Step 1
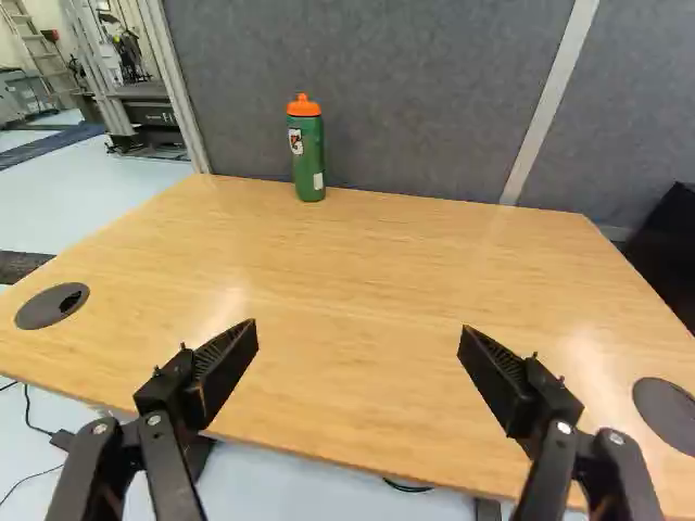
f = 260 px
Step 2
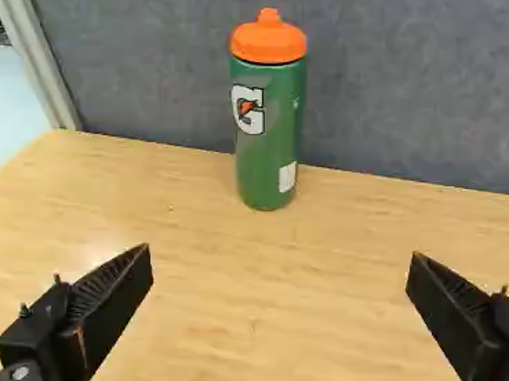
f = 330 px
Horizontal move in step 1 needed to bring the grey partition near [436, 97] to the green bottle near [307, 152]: left.
